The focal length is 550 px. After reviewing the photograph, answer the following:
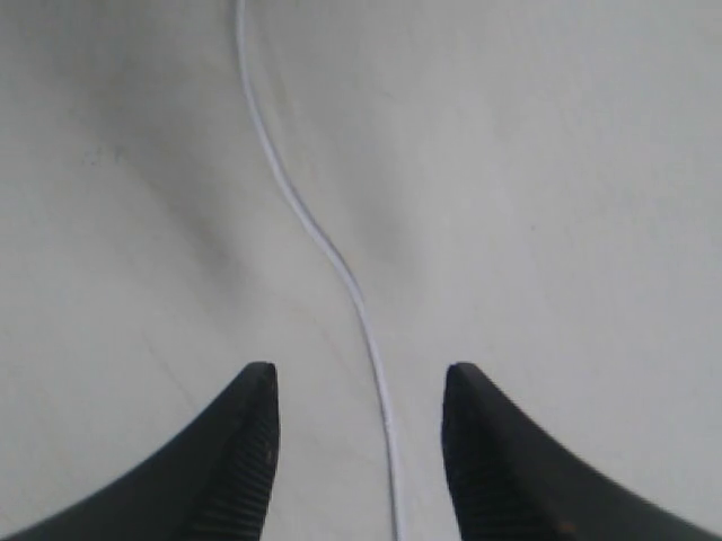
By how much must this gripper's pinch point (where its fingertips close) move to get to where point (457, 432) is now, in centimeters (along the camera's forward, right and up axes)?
(-1.4, 1.7, -0.1)

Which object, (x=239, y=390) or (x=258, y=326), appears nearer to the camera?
(x=239, y=390)

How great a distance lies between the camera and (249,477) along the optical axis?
94 mm

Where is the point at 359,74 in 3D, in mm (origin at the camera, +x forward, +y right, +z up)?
(149, 0, 47)

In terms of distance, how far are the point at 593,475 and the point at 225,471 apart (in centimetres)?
5.1

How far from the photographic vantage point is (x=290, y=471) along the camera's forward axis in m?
0.147

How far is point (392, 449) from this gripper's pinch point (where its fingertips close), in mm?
36

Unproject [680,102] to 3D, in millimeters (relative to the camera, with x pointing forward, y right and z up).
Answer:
(158, 91, 41)

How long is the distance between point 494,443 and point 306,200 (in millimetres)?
83

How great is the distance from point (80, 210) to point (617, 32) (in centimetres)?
15.2

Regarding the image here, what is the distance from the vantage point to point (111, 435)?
5.60 inches

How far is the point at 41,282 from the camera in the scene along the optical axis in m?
0.141

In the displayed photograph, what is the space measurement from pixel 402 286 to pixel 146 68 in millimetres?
88

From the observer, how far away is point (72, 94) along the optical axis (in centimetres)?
14.3

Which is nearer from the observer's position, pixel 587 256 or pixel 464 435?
pixel 464 435

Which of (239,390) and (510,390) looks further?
(510,390)

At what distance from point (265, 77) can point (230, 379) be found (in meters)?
0.080

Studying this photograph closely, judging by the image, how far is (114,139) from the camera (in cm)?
14.3

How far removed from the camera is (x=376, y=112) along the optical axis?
5.89 inches

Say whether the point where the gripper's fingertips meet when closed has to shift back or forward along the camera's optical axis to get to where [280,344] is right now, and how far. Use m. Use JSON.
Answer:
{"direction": "forward", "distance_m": 0.027}

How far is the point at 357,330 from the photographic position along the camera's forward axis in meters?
0.149

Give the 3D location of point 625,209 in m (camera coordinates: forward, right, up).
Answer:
(0.156, 0.074, 0.011)

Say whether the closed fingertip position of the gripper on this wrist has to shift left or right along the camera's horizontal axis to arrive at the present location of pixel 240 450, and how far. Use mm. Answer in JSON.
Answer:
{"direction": "left", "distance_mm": 20}

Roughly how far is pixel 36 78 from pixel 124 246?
0.156ft

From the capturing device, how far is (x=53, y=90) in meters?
0.142
